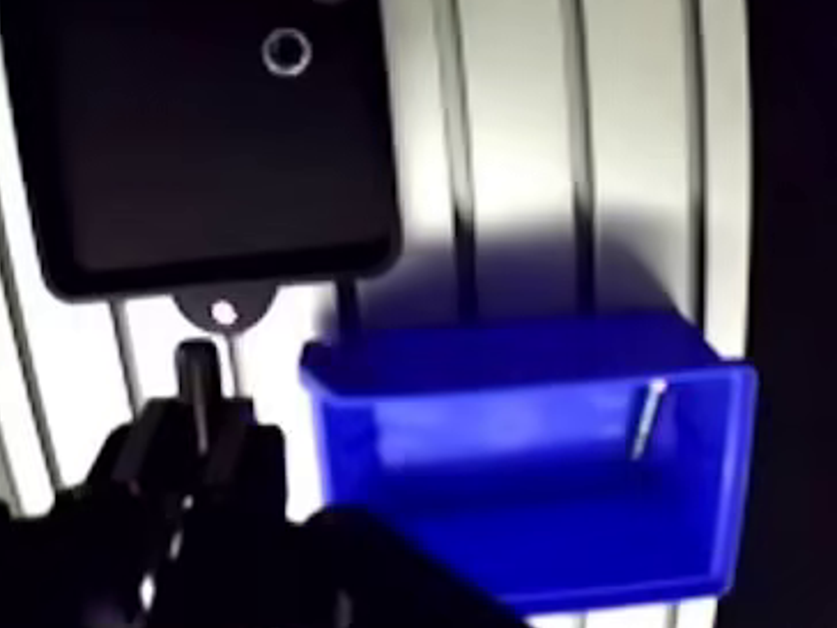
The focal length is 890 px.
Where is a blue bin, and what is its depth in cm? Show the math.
Location: (536, 438)
Edges: (326, 482), (748, 451)
Apparent span = sqrt((748 - 326)^2 + (482 - 451)^2) = 423 px
Real span ≈ 16.7 cm
Depth = focal length * real span / apparent span = 890 * 16.7 / 423 = 35.1 cm
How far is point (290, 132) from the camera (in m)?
0.340
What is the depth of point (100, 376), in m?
0.383
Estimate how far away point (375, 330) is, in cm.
37.0
